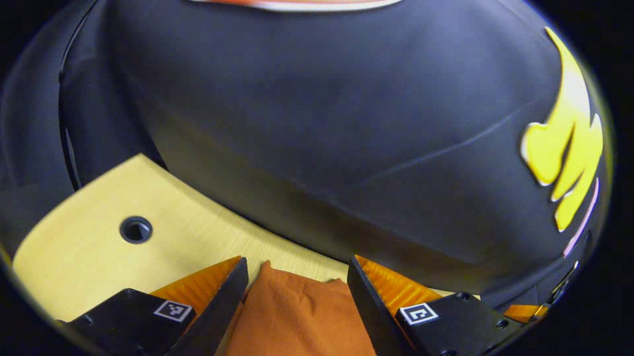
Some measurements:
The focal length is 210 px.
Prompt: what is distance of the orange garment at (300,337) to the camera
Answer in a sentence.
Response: The range from the camera to the orange garment at (300,337) is 22.2 centimeters.

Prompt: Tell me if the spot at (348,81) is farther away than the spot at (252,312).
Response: no

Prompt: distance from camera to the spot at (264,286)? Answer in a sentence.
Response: The photo places the spot at (264,286) at a depth of 25.9 centimeters.

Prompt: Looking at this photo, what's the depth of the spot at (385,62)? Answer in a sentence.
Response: The z-distance from the camera to the spot at (385,62) is 11.5 centimeters.

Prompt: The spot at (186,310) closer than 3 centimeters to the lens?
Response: no

